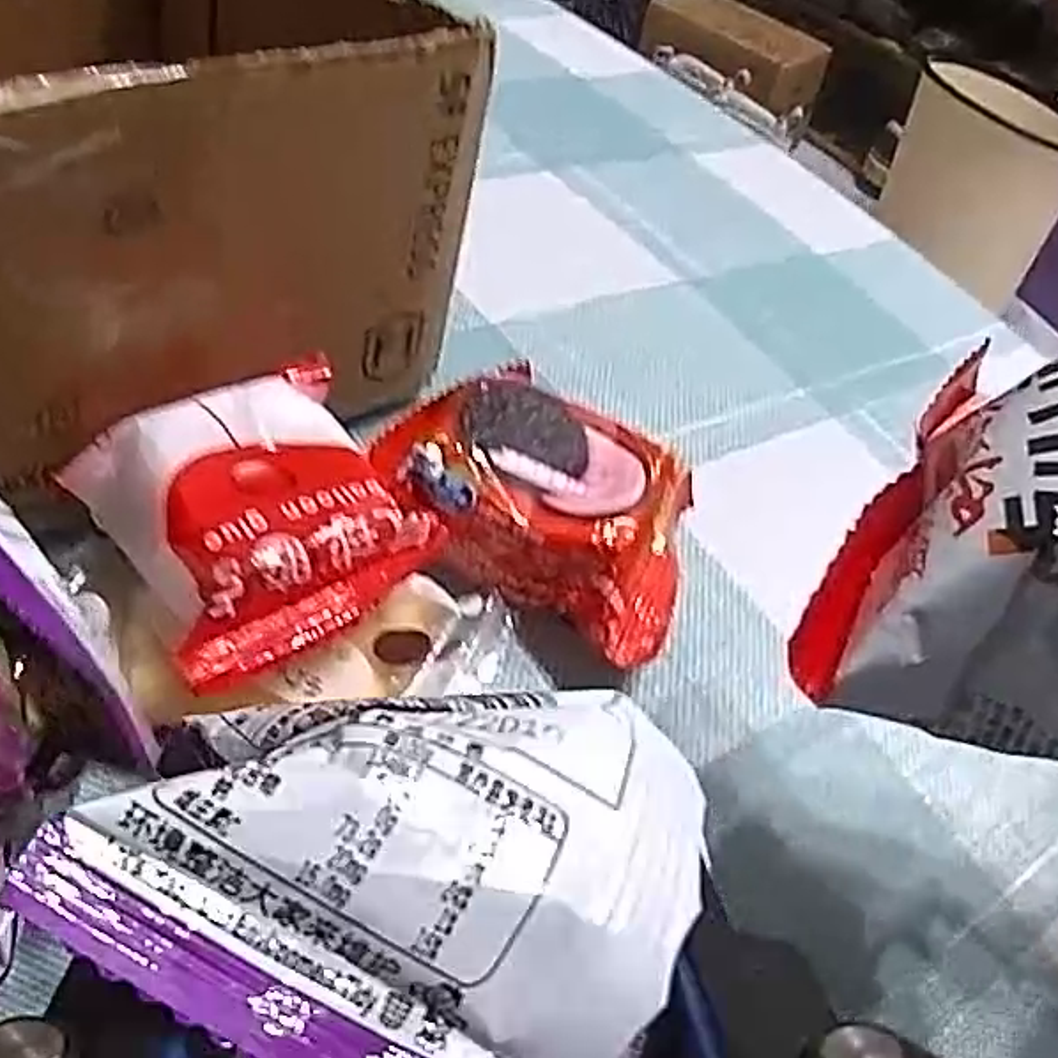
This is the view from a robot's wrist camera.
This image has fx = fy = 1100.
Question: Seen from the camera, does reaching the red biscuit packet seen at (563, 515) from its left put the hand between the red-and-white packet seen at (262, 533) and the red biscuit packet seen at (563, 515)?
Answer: yes

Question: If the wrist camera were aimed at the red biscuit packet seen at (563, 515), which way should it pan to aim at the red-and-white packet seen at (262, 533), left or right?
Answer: left

